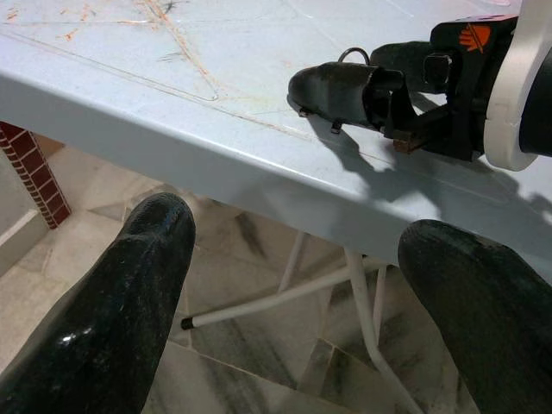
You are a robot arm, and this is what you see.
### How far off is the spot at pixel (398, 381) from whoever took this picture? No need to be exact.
76 centimeters.

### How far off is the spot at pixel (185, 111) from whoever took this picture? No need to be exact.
19 centimeters.

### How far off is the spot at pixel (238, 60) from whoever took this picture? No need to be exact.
23 centimeters.

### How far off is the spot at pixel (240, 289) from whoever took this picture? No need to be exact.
86 centimeters.

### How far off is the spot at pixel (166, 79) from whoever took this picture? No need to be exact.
20 centimeters.

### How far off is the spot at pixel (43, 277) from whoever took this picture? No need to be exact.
82 centimeters.

